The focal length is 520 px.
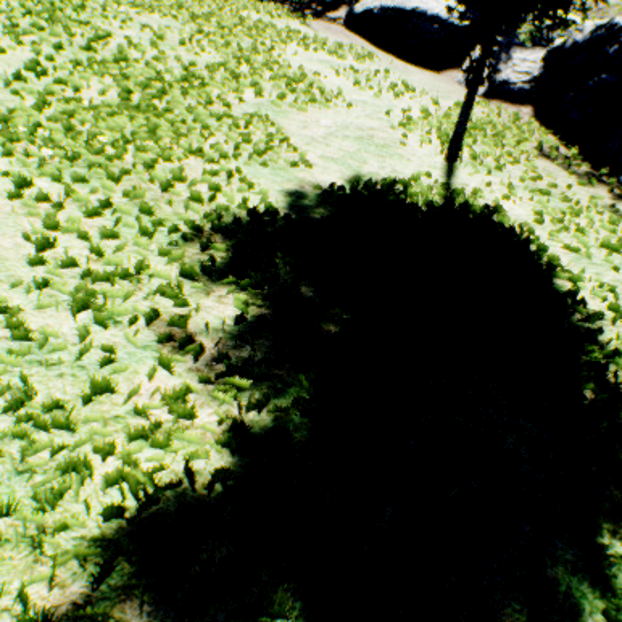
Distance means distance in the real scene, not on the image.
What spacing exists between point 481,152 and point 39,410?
17.6ft

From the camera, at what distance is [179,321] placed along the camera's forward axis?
275cm

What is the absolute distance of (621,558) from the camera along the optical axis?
2.02 m

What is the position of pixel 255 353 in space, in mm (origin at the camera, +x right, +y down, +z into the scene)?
(-263, 209, 2714)

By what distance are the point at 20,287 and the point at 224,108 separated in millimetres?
3513

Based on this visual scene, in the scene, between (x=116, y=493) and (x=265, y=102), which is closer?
(x=116, y=493)

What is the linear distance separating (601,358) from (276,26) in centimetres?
922

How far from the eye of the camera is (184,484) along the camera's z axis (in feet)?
6.83

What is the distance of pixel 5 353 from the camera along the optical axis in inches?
93.6

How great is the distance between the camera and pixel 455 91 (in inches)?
337

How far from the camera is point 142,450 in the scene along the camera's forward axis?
7.08 feet

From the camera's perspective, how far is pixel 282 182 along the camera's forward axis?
4407 mm

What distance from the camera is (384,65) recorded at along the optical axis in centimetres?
914

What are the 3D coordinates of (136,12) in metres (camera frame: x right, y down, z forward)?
(-2.71, -4.78, 8.52)

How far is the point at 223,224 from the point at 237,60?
14.7ft

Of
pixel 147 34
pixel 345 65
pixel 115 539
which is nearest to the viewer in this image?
pixel 115 539

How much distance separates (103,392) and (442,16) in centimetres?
1013

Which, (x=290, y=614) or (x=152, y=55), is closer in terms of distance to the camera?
(x=290, y=614)

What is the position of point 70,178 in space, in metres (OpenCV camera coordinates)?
(-1.66, -0.95, 3.89)

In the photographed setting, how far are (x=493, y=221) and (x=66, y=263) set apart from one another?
3280mm

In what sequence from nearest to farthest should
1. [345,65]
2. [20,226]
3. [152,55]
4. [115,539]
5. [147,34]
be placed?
[115,539] → [20,226] → [152,55] → [147,34] → [345,65]

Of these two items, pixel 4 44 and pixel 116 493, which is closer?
pixel 116 493

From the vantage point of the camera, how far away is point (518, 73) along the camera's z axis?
837 centimetres
